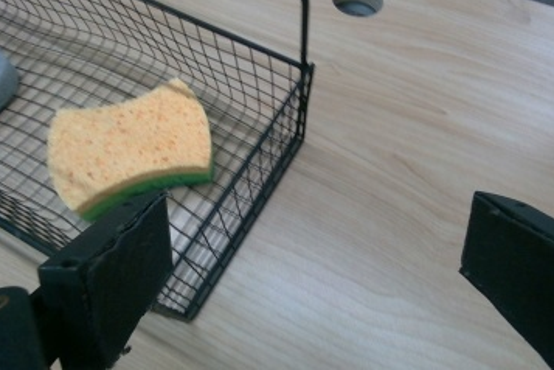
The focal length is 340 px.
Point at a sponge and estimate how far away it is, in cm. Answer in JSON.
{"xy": [129, 148], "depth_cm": 22.0}
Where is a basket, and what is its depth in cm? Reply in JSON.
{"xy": [93, 48], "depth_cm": 28.7}
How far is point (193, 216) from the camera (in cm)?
22.0
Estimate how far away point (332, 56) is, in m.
0.291
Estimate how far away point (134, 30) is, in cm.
29.5
